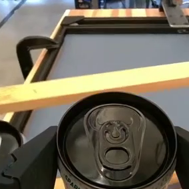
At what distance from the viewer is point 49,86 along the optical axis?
0.157m

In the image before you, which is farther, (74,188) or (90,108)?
(90,108)

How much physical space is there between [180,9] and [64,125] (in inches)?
25.70

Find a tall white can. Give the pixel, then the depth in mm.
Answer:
(114, 146), 92 mm

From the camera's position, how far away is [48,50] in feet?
1.771

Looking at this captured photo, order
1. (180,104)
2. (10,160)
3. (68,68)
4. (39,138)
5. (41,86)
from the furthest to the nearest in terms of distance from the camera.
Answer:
(68,68) > (180,104) > (41,86) > (39,138) > (10,160)

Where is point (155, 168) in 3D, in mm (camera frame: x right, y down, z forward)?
(25, 31, 88)

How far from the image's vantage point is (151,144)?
0.314ft

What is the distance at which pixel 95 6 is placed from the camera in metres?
2.127

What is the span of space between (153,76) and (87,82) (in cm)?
4.9

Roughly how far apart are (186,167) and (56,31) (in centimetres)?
59.0

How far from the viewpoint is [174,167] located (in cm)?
9.0

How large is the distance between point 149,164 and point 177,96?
35.4cm

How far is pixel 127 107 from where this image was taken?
10.6 centimetres

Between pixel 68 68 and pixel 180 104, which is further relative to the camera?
pixel 68 68

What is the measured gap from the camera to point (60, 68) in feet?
1.648

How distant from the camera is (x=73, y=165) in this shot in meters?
0.089

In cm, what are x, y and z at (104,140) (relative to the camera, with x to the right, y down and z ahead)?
(0.4, 2.0, 9.5)
